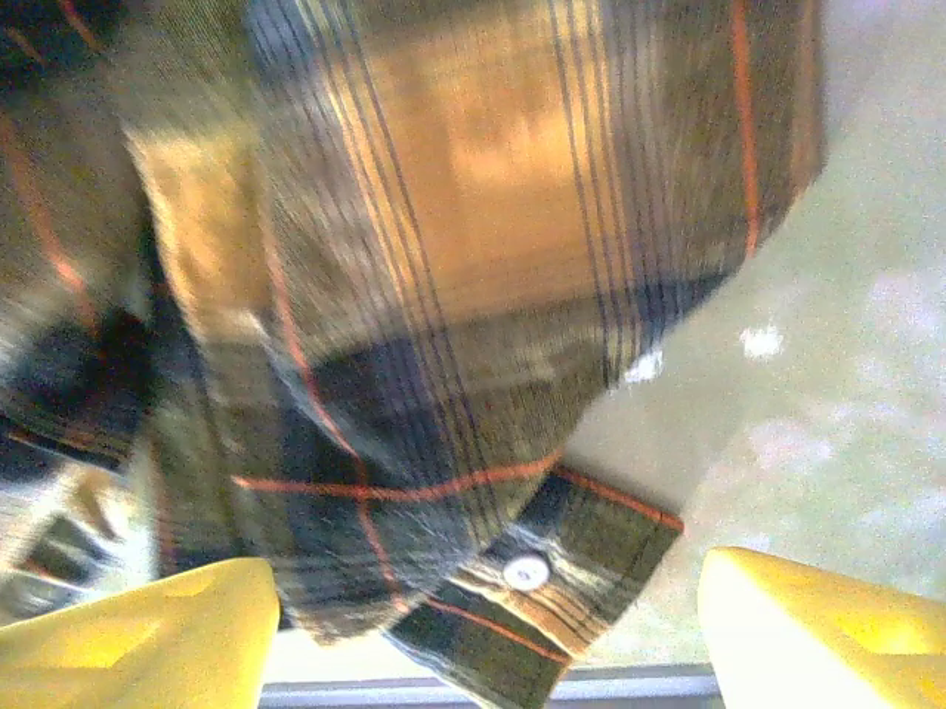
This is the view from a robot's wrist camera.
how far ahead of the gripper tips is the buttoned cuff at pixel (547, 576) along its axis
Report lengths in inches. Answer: about 2.4 in
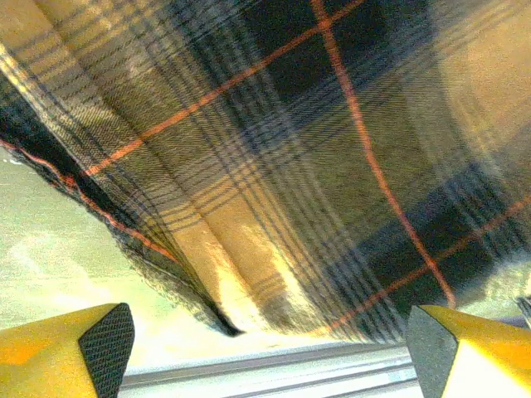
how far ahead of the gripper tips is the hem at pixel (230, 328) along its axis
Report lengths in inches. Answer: about 1.1 in
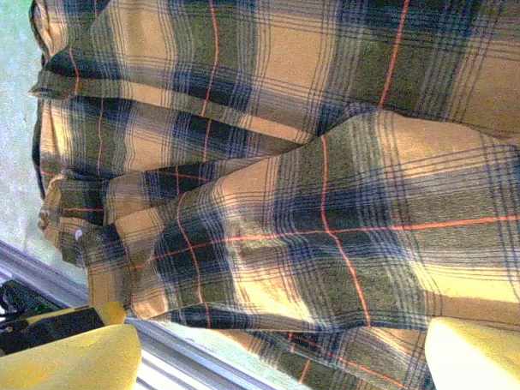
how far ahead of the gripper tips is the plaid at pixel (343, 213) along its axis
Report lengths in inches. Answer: about 4.1 in
